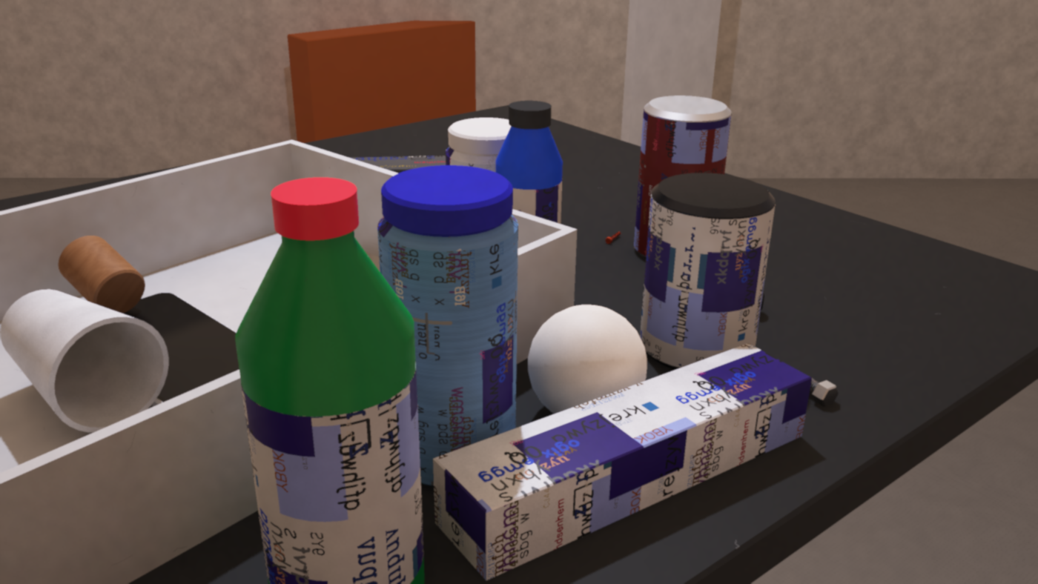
the box near (614, 456) camera depth: 42.6 cm
measured distance the box near (614, 456) to the jar near (455, 299): 10.4 cm
camera depth of pixel (445, 1): 359.0 cm
